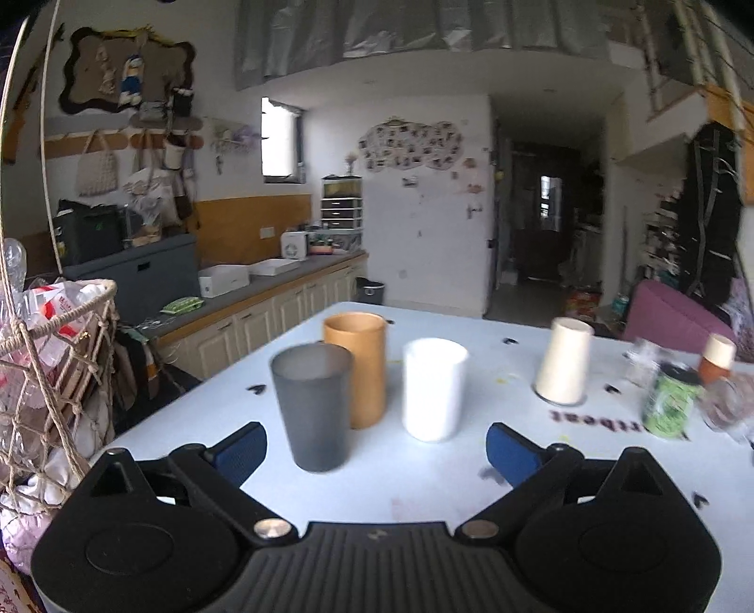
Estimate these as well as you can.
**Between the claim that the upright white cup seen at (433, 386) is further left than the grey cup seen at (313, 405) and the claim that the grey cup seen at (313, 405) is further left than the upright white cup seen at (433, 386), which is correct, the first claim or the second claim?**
the second claim

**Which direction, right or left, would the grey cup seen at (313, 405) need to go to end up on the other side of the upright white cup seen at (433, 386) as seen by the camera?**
right

